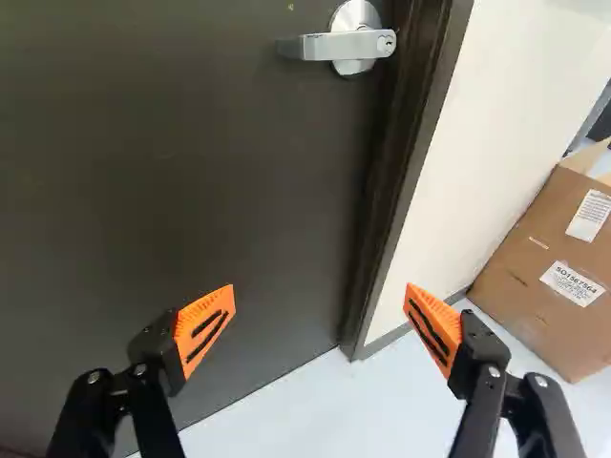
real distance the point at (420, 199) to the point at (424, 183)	0.040 m
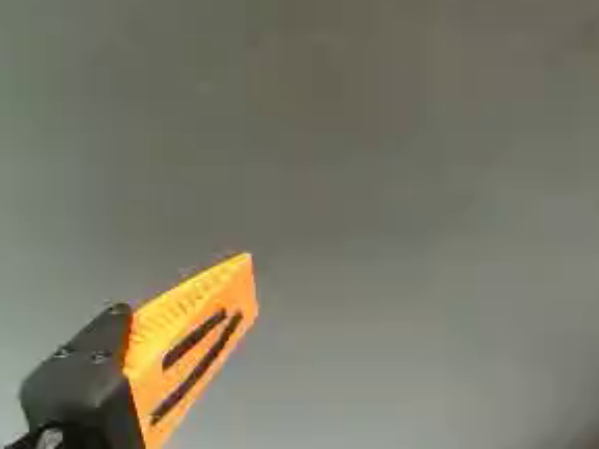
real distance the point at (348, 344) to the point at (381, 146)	0.158 m
